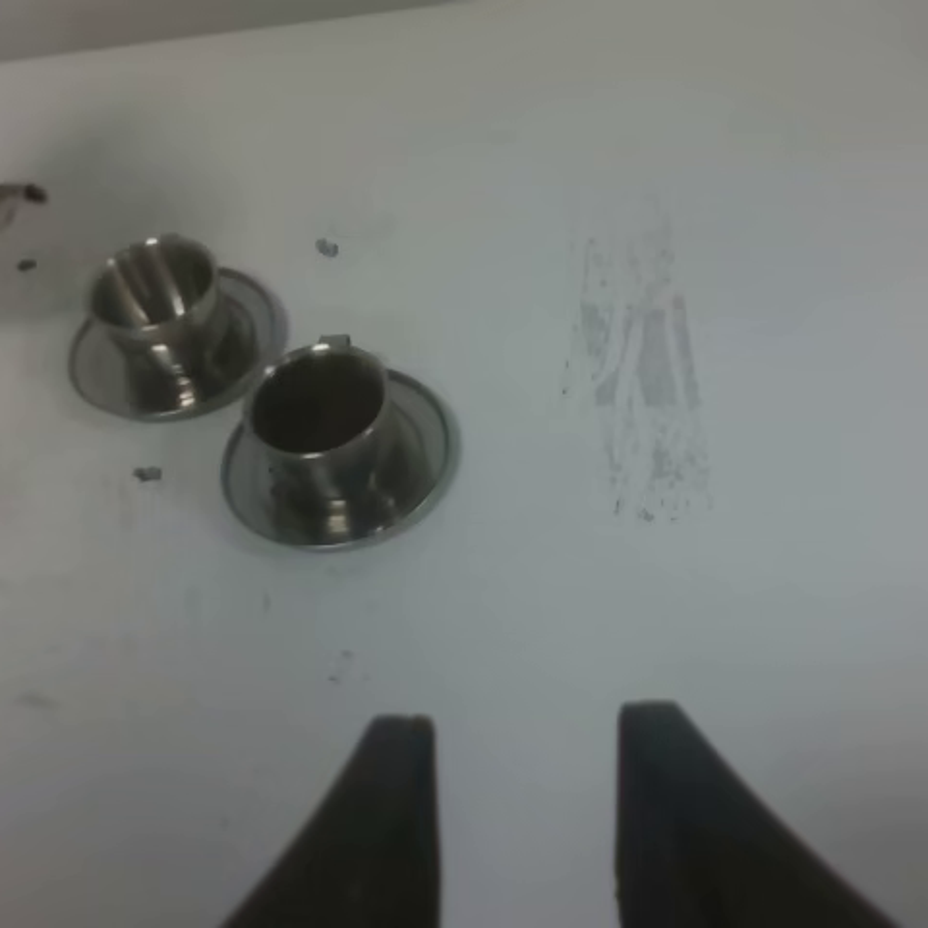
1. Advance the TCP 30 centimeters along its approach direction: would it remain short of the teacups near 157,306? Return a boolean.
True
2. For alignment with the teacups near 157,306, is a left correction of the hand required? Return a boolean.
True
